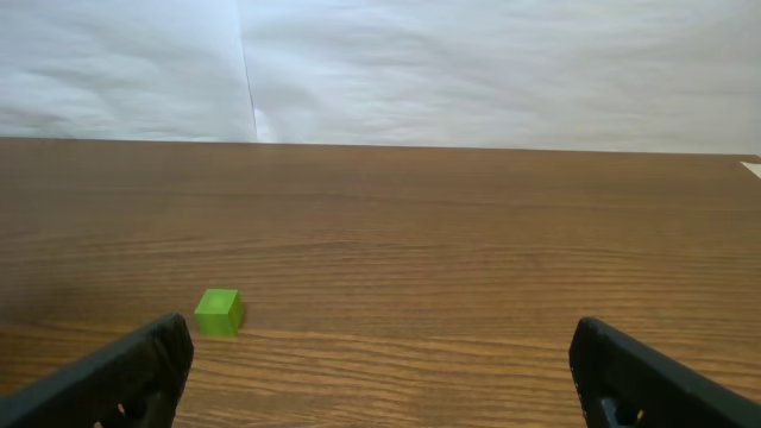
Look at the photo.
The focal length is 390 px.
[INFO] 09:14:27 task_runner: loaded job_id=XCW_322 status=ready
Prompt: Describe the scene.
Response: A small green cube sits on a brown wood-grain surface, left of centre. Two dark gripper fingers reach in from the bottom corners. A white, slightly wrinkled sheet covers the background.

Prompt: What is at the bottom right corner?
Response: It is a dark gripper finger.

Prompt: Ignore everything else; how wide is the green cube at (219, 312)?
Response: Around 1.5 inches

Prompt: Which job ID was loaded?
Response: XCW_322

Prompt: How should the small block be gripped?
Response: Gently, by two opposite sides.

